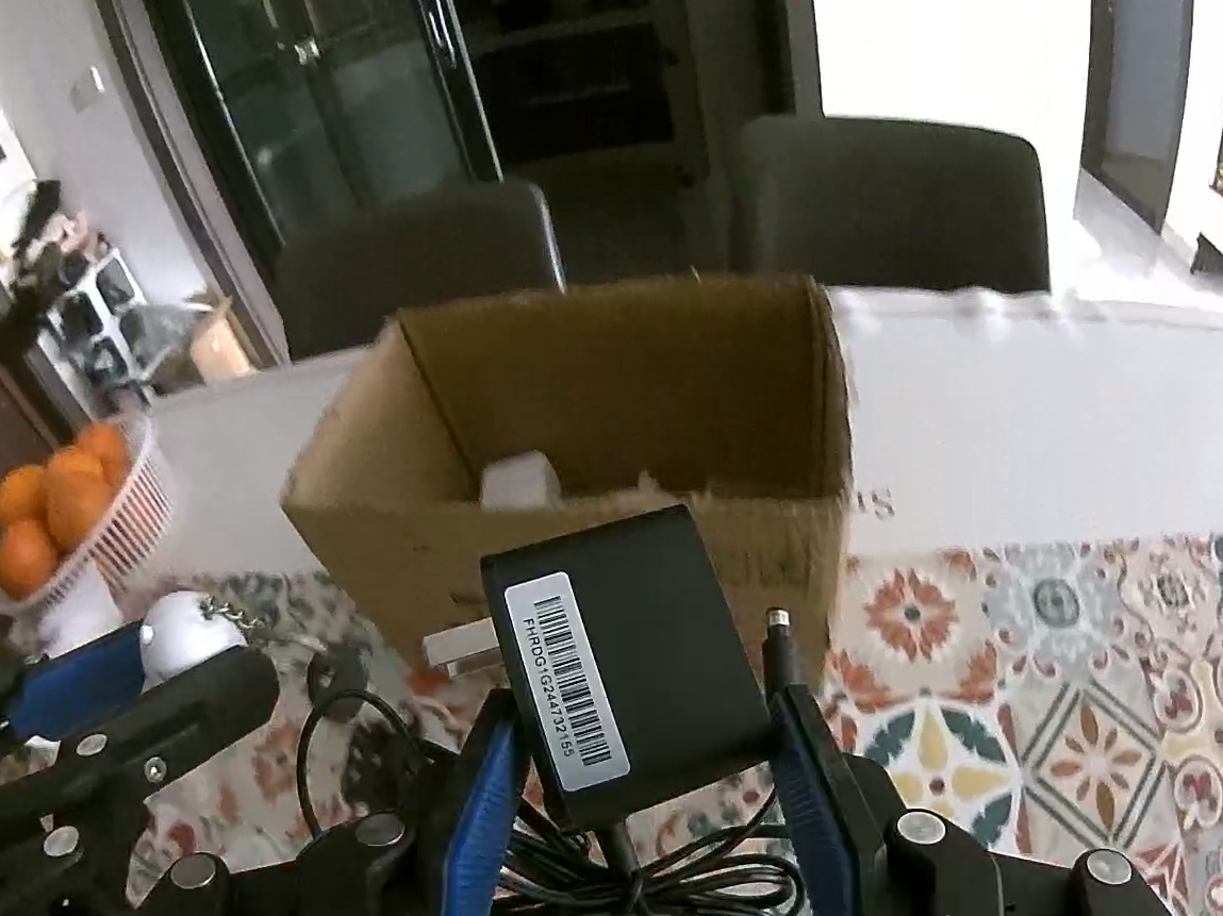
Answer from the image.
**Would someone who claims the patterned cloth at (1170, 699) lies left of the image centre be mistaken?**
yes

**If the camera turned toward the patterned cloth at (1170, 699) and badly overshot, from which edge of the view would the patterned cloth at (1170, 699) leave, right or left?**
left

